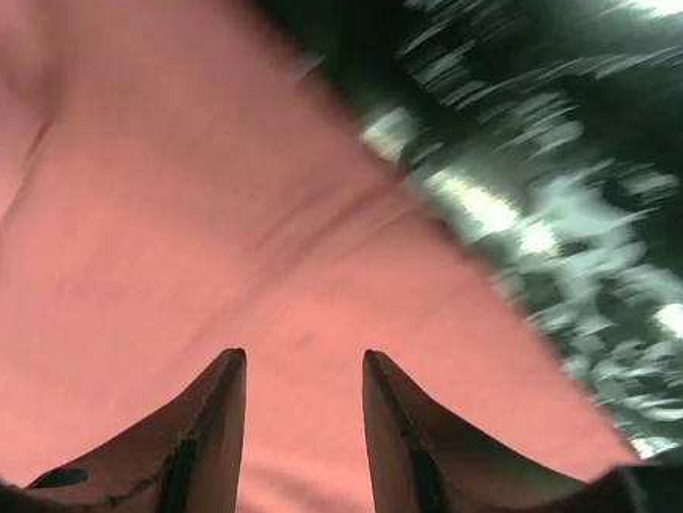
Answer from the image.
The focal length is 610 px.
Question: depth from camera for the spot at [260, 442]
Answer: About 249mm.

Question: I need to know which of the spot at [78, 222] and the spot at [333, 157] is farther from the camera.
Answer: I'd go with the spot at [78, 222].

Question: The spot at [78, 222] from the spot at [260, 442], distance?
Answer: Estimated: 117mm.

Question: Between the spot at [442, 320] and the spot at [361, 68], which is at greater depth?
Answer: Farther: the spot at [442, 320]

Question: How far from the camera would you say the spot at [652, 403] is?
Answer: I'd say 205mm.

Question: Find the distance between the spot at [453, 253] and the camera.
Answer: It's about 179mm away.

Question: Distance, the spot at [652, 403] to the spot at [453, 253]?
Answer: Just about 91mm.

